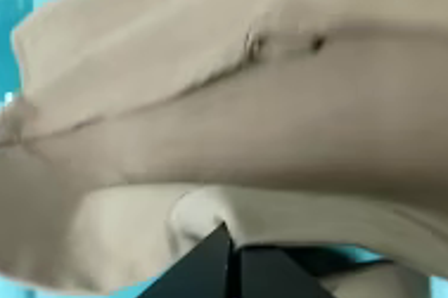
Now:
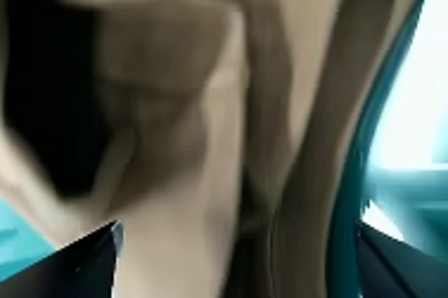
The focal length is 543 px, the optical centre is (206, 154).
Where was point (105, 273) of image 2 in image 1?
on the gripper
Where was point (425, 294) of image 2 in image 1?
on the gripper
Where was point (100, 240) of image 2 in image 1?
on the gripper
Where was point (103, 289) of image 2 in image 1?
on the gripper
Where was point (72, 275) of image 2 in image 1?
on the gripper
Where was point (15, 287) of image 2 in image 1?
on the gripper
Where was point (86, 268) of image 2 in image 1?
on the gripper
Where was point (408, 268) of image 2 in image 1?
on the gripper
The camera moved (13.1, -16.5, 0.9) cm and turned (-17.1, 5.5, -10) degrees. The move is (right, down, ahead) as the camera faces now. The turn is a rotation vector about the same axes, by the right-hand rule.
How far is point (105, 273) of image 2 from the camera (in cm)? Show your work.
Match in image 1: it moves with the camera, so can't triangulate
Depth ≈ 15.2 cm
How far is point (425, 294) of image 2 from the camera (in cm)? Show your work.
Match in image 1: it moves with the camera, so can't triangulate
Depth ≈ 11.6 cm
